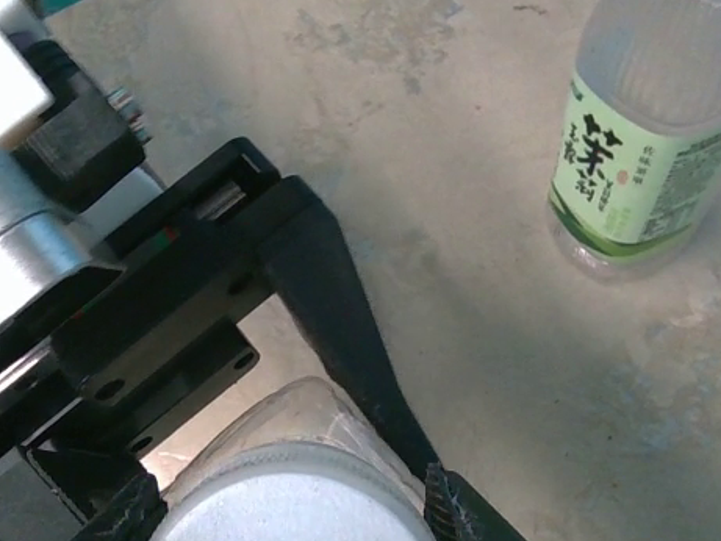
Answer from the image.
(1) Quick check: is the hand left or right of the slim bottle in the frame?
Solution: Left
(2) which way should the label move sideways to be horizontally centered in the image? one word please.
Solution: Left
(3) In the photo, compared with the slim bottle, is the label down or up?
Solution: Down
